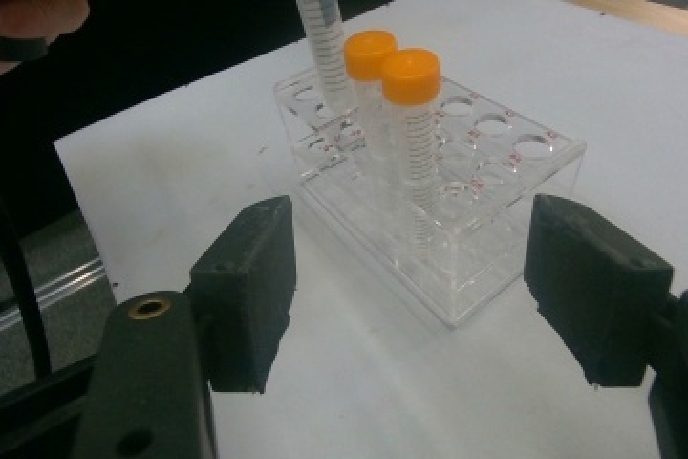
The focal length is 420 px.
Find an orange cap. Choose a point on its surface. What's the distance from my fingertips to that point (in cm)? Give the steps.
Where the fingertips would meet: at (414, 253), depth ≈ 11.2 cm
Orange cap: at (411, 75), depth ≈ 14.0 cm
Forward = object depth − fingertip depth = 14.0 − 11.2 = 2.8 cm
Right of the fingertips ≈ 0.1 cm
Down from the fingertips ≈ -5.9 cm
Total distance = √(forward² + right² + down²) = √(2.8² + 0.1² + (-5.9)²) = 6.5 cm
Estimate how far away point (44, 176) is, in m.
1.00
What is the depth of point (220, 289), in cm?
7.1
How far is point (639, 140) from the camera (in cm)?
28.8
